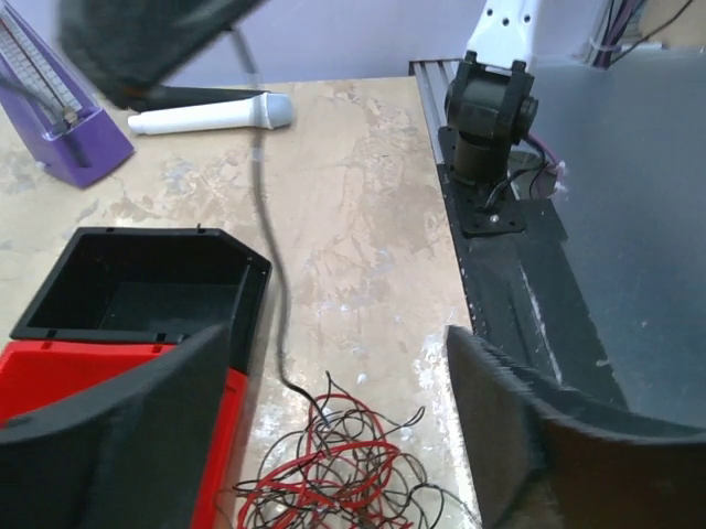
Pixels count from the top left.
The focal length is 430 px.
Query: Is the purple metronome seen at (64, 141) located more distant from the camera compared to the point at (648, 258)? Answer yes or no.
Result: yes
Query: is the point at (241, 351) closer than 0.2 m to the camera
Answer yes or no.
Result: no
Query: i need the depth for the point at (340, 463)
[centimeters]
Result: The point at (340, 463) sits about 34 cm away.
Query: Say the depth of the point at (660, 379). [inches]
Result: The camera is 14 in from the point at (660, 379).
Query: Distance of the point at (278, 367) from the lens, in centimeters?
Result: Estimated at 39 cm.
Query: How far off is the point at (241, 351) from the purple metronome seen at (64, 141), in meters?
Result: They're about 0.37 m apart.
